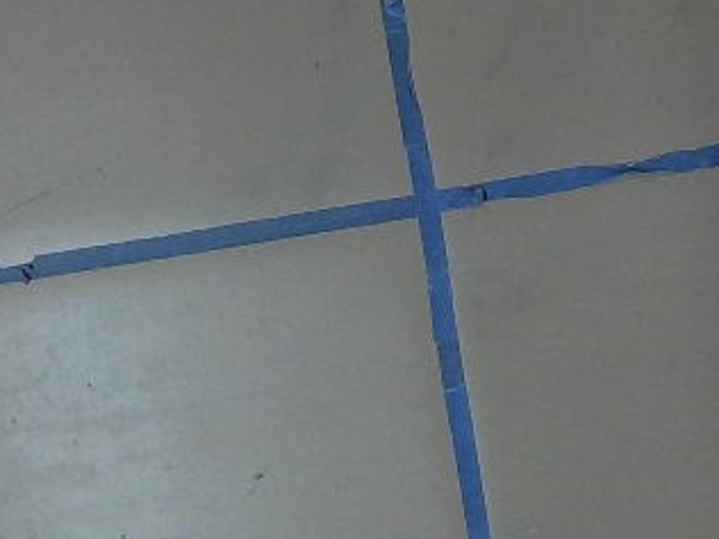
pixel [310, 208] depth (from camera) (cm) = 47.2
pixel [201, 378] distance from lens (cm) = 48.6
pixel [458, 519] depth value (cm) = 49.0
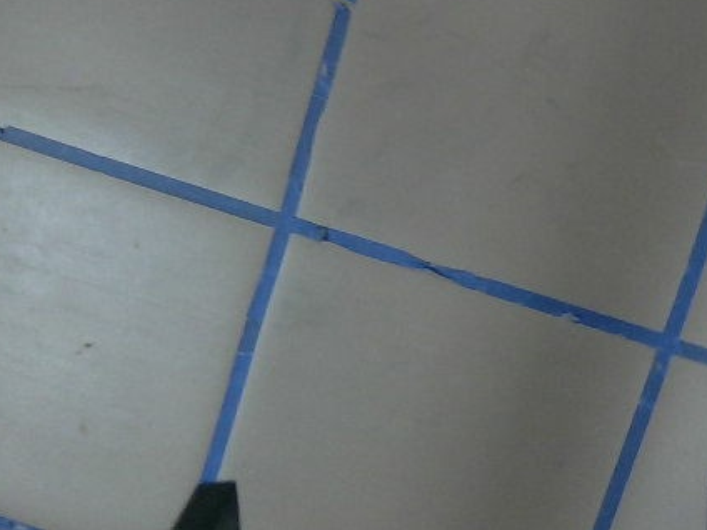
pixel [165, 284] depth (from camera) (cm) = 48.2
pixel [397, 164] distance from lens (cm) = 45.3
pixel [434, 4] depth value (cm) = 43.5
